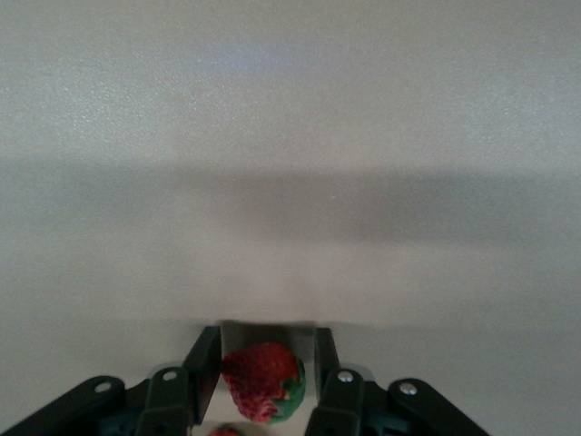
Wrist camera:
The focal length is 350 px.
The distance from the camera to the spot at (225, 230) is 149 millimeters.
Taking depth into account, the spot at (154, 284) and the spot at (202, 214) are 39 millimeters apart.
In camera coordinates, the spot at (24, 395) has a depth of 167 millimeters.
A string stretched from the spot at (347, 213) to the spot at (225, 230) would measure 52 millimeters.
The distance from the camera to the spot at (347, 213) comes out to 147 millimeters.
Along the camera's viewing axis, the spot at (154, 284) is 155 millimeters out.
